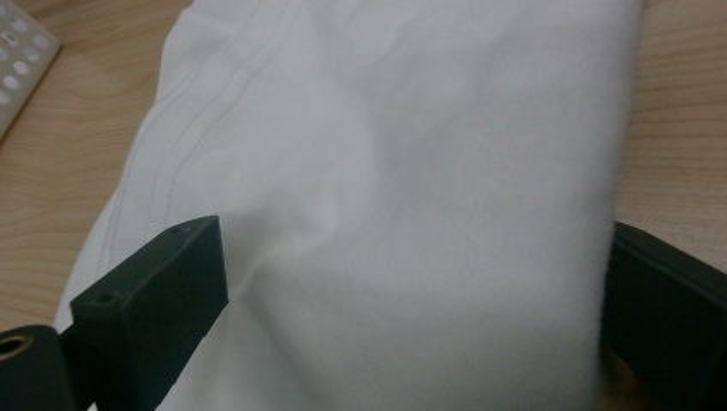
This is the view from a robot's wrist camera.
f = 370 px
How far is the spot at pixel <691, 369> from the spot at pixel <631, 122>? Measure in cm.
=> 7.5
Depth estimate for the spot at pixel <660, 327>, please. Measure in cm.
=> 6.6
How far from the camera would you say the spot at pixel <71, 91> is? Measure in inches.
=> 10.7
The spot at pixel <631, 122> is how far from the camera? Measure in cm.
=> 10.9
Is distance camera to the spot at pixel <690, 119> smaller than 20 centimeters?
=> yes
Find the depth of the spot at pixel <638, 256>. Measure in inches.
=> 2.7
